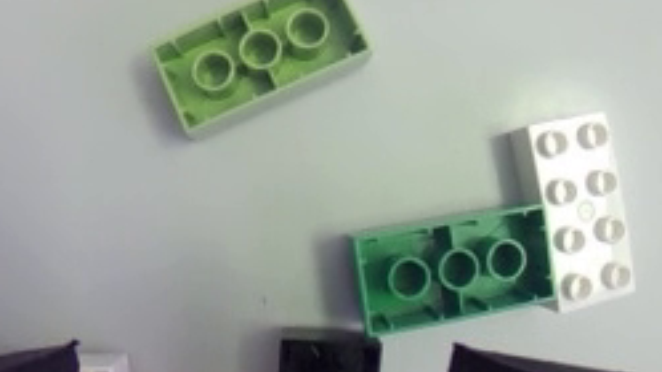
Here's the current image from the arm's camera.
[request] How long is it, the green long brick located at (285, 41)?
A. 6.4 cm
B. 1.6 cm
C. 3.3 cm
[reply] A.
[request] From where this photo was taken, how far away is the white long plastic brick located at (564, 147)?
A. 3.9 cm
B. 38.3 cm
C. 8.3 cm
D. 17.9 cm
[reply] D.
[request] How far from the camera would you say the green long brick located at (285, 41) is?
A. 33.1 cm
B. 58.0 cm
C. 101.6 cm
D. 18.9 cm
[reply] D.
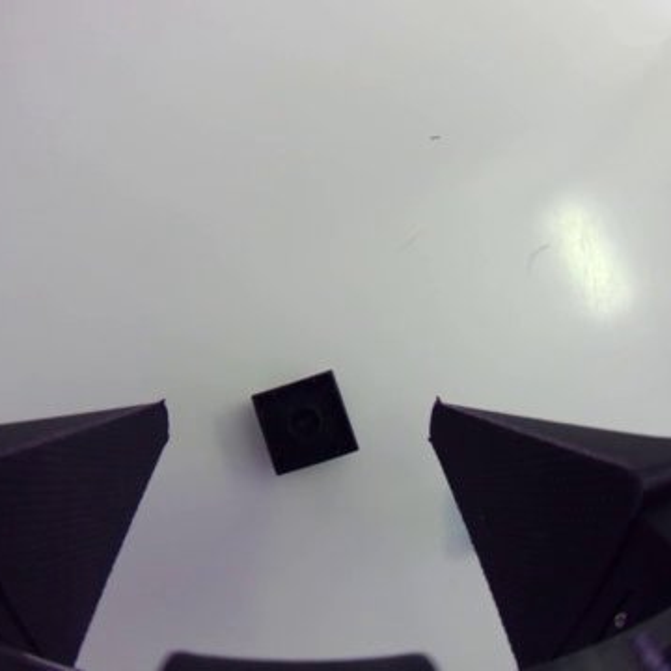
[request] From where this photo was taken, how far away is the small black square plastic brick?
A. 8.4 cm
B. 15.0 cm
[reply] B.
